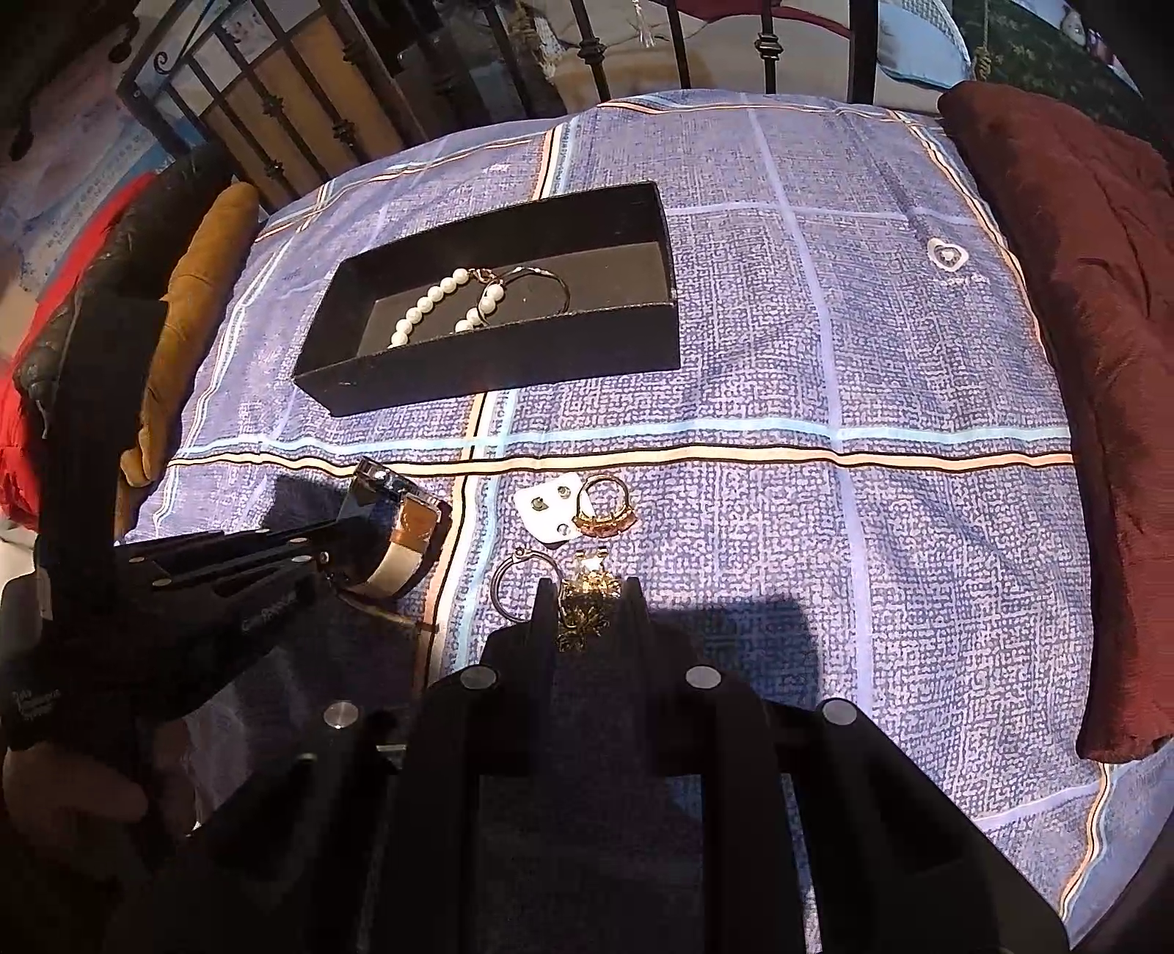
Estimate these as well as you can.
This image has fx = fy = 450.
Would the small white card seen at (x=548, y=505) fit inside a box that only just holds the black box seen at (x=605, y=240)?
yes
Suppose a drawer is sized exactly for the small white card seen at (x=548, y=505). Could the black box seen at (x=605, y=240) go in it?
no
